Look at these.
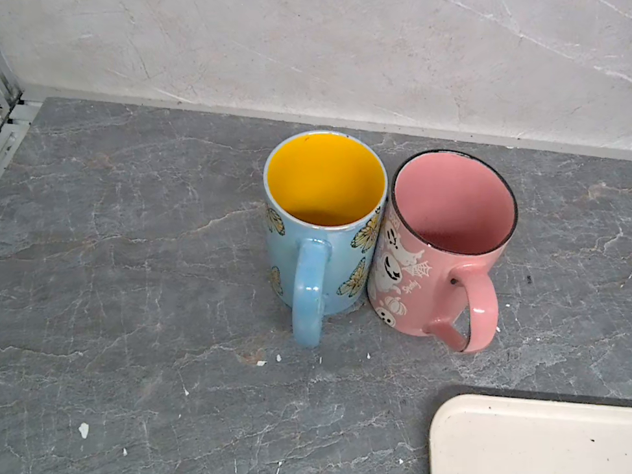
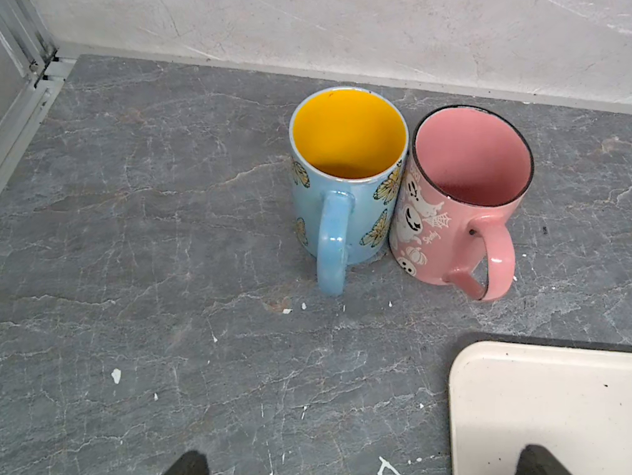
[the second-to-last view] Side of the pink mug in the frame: right.
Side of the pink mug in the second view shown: right.
